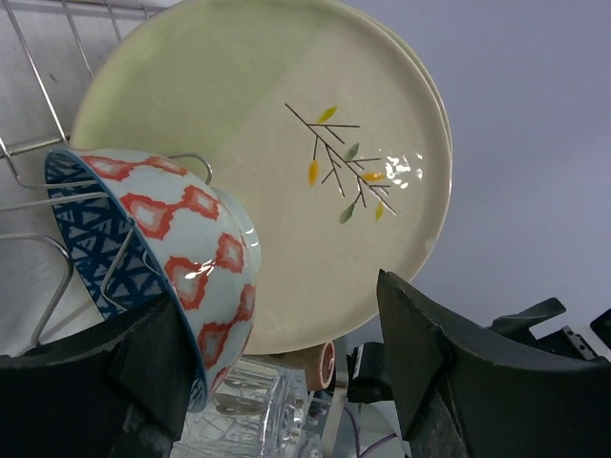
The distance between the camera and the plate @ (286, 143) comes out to 20.3 cm.
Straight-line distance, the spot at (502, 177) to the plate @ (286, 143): 61.8 cm.
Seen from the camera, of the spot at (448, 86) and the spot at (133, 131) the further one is the spot at (448, 86).
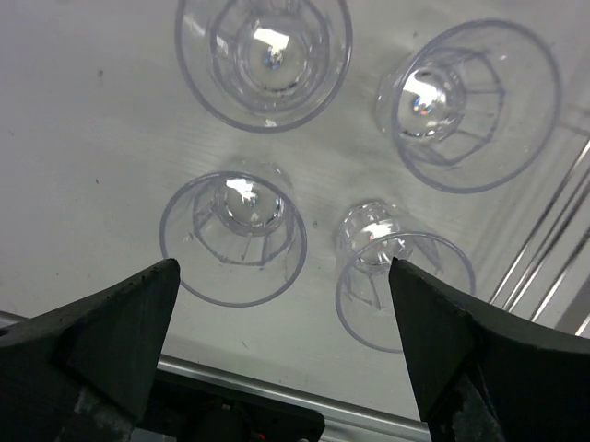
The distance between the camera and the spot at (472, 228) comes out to 29.3 cm.
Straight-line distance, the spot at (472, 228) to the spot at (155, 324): 25.7 cm.
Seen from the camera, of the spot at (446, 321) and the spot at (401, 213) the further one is the spot at (401, 213).
